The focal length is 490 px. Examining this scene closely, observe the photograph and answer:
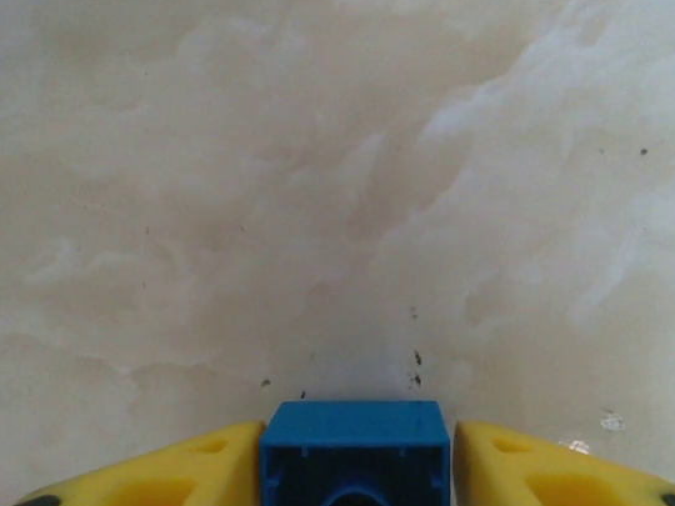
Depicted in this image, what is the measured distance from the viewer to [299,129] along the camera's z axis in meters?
0.101

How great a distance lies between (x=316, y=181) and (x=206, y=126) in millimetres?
25

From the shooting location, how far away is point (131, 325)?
10.6 centimetres

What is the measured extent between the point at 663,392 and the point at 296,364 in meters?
0.075

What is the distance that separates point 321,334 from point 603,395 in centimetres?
5.9

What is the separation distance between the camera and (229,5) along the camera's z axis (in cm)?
10.1

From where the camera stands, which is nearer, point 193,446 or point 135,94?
point 193,446

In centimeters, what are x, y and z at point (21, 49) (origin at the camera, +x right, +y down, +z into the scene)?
(-6.6, -4.3, 10.5)

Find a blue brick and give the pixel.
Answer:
(354, 474)

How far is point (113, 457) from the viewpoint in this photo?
108 mm

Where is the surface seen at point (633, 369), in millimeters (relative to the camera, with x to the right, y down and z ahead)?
(60, 24, 97)

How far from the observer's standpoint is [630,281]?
0.096m

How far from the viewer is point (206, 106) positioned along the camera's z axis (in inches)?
4.03

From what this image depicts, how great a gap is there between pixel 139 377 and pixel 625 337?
0.102m

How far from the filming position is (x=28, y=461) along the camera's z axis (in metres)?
0.110

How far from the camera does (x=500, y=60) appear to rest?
96 mm
